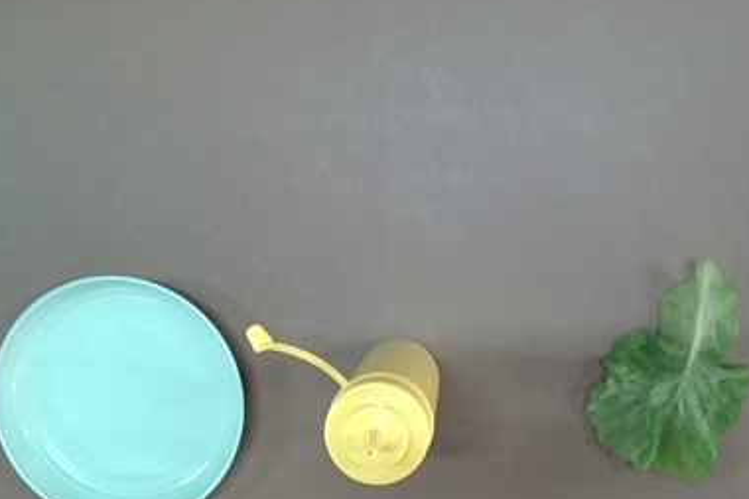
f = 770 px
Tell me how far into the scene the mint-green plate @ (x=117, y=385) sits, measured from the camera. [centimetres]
Estimated at 60.3 cm.

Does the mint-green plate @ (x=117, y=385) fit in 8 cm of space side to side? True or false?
False

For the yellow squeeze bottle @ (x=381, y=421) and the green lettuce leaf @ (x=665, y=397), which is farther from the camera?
The green lettuce leaf lies farther out.

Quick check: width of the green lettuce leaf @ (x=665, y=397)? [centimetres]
I'd put it at 10.2 cm.

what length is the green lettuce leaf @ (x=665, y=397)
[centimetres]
Best guess, 15.9 cm.

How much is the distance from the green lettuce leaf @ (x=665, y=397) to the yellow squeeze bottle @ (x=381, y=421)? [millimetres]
Straight line: 249 mm.

